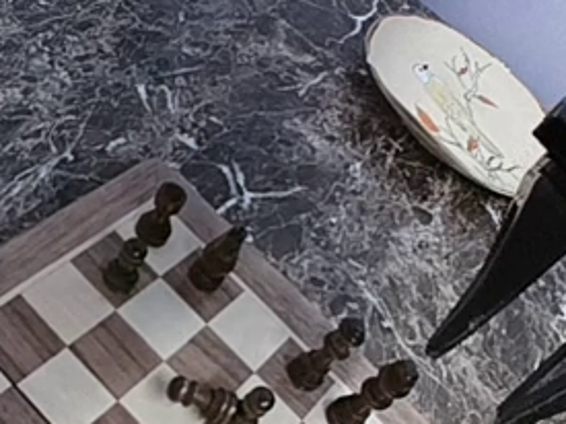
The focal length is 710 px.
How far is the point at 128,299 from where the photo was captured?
0.994 ft

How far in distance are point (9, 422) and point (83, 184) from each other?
15.3 cm

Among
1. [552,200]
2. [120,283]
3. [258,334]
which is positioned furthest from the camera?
[258,334]

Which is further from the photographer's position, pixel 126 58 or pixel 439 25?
pixel 439 25

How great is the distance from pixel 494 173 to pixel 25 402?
403 mm

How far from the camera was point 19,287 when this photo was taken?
280 mm

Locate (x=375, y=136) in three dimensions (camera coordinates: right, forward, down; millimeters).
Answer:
(68, 511, -54)

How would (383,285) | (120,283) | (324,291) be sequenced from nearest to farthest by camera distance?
(120,283)
(324,291)
(383,285)

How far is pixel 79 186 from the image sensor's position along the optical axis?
360mm

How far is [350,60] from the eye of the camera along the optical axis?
1.842 ft

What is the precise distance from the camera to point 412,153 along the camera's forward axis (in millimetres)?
520

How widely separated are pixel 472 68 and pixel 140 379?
0.46m

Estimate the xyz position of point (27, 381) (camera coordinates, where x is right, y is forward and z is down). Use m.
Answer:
(-0.099, 0.257, 0.066)

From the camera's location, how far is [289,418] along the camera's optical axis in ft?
1.00

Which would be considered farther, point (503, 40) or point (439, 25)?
point (503, 40)

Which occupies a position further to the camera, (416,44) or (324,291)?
(416,44)

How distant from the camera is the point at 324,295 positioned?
0.39 metres

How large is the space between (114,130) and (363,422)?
0.700 ft

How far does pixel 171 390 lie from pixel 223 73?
260mm

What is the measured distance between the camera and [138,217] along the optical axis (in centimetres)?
33.3

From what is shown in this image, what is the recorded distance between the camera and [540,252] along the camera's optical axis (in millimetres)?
217

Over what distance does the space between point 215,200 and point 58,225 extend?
11.0 cm

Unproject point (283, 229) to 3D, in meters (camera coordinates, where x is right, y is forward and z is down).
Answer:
(0.000, 0.410, 0.010)
